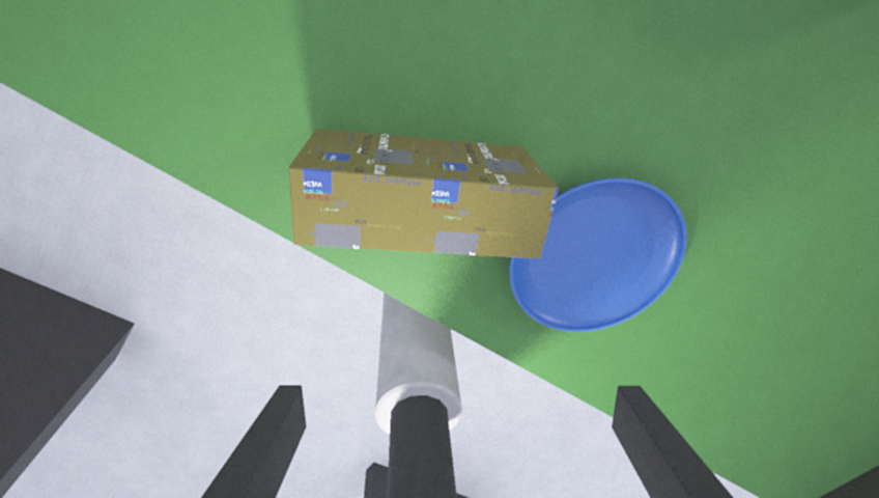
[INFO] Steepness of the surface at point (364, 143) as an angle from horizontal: 90°
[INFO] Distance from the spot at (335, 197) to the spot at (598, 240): 0.233 m
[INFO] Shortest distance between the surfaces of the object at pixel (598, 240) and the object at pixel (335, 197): 0.015 m
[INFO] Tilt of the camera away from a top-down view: 30°
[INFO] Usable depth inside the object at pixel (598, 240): 0.013 m
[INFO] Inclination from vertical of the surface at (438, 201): 90°
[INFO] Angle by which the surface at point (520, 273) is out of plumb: 64°
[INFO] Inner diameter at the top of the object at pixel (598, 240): 0.146 m
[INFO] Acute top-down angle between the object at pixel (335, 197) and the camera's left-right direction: 6°
